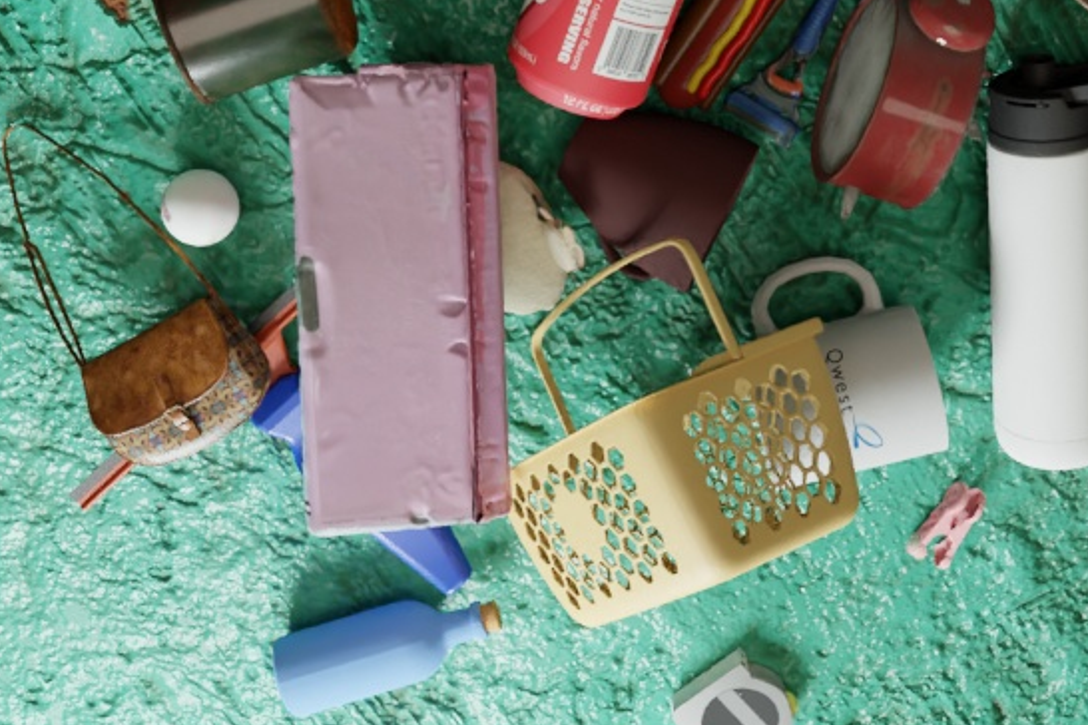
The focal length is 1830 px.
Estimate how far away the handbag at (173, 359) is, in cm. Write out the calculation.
Edges: (21, 125), (247, 420)
True size ≈ 19.5 cm
Size in the image = sqrt((247 - 21)^2 + (420 - 125)^2) = 372 px
Distance = focal length * true size / size in the image = 1830 * 19.5 / 372 = 95.9 cm
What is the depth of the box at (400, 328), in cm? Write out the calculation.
Edges: (391, 65), (409, 526)
True size ≈ 23.0 cm
Size in the image = sqrt((409 - 391)^2 + (526 - 65)^2) = 461 px
Distance = focal length * true size / size in the image = 1830 * 23.0 / 461 = 91.3 cm
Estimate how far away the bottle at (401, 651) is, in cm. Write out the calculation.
Edges: (276, 683), (500, 614)
True size ≈ 13.6 cm
Size in the image = sqrt((500 - 276)^2 + (683 - 614)^2) = 234 px
Distance = focal length * true size / size in the image = 1830 * 13.6 / 234 = 106.4 cm
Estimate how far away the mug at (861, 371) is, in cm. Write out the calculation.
Edges: (792, 263), (932, 454)
True size ≈ 13.1 cm
Size in the image = sqrt((932 - 792)^2 + (454 - 263)^2) = 237 px
Distance = focal length * true size / size in the image = 1830 * 13.1 / 237 = 101.2 cm
